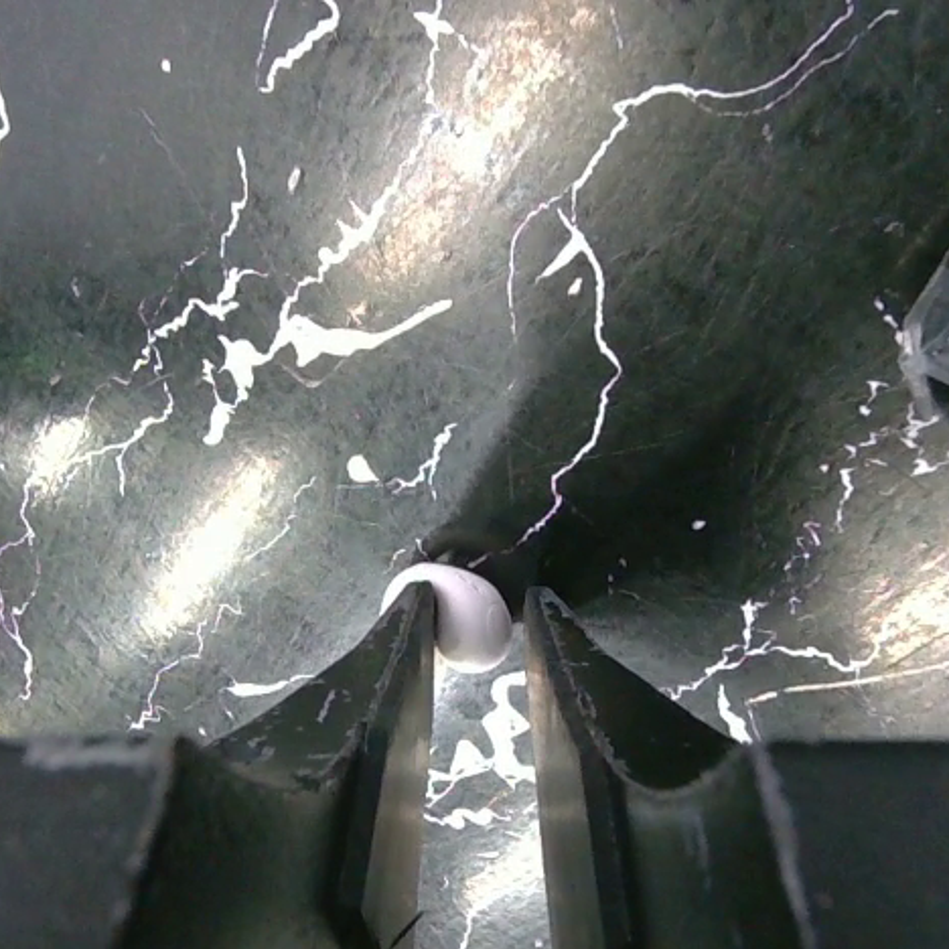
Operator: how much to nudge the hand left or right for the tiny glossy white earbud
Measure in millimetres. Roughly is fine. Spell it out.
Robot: Left by one millimetre
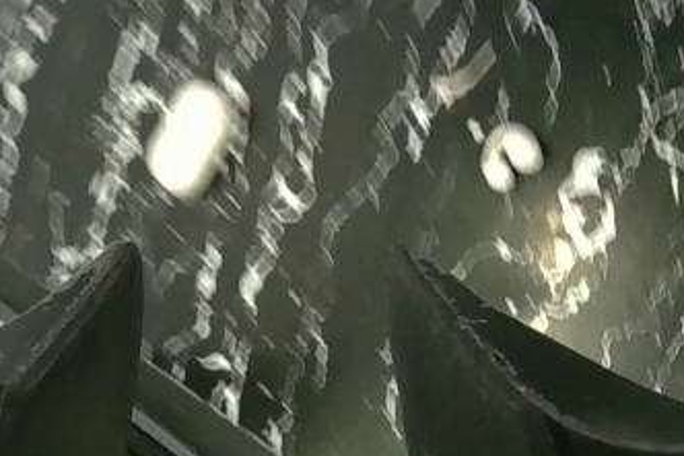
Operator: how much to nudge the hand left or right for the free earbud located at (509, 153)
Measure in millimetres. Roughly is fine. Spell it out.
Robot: Right by one hundred twelve millimetres
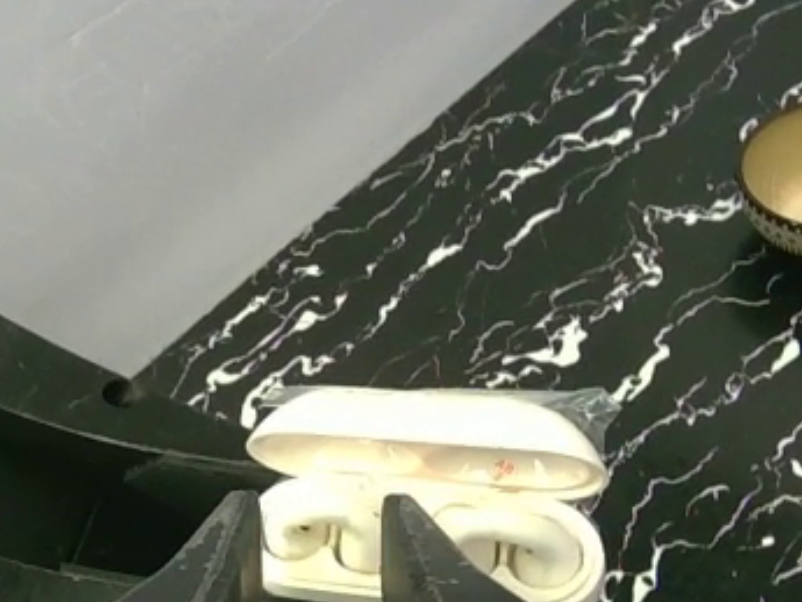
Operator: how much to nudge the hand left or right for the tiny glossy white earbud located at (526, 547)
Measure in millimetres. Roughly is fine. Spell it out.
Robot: Right by thirty-seven millimetres
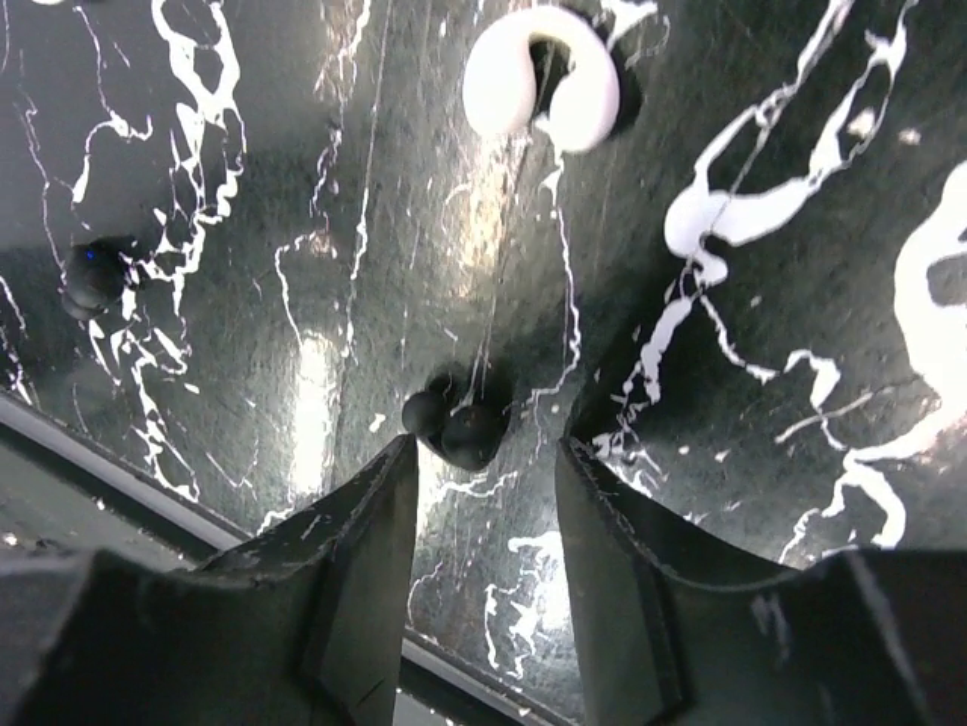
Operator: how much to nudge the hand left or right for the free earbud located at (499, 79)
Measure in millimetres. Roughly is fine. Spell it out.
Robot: Right by four millimetres
